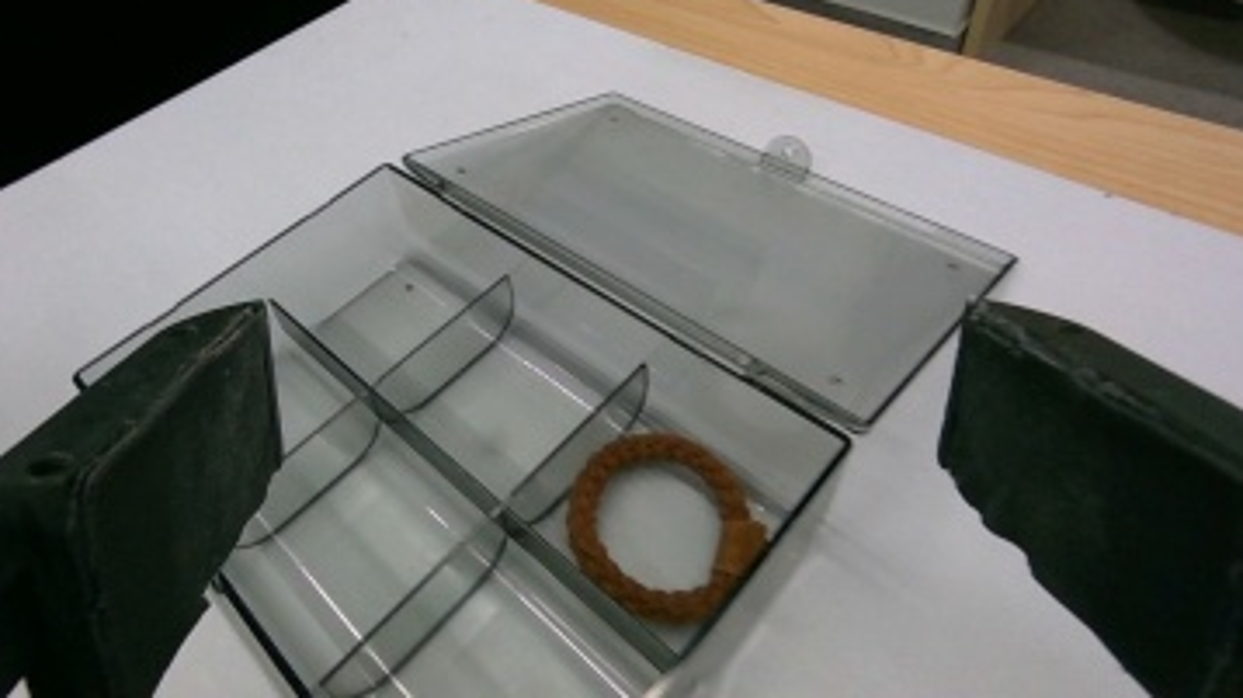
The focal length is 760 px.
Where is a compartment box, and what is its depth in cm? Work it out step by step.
Pixel: (522, 296)
Edge pixels: (250, 620), (867, 199)
Size in the image = √((867 - 250)² + (620 - 199)²) = 747 px
Actual size ≈ 25.1 cm
Distance = focal length · actual size / size in the image = 760 · 25.1 / 747 = 25.5 cm
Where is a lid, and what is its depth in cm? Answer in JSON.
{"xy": [814, 286], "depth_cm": 26.2}
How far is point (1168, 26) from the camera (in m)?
1.336
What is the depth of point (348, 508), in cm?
22.6
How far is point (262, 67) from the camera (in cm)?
42.2
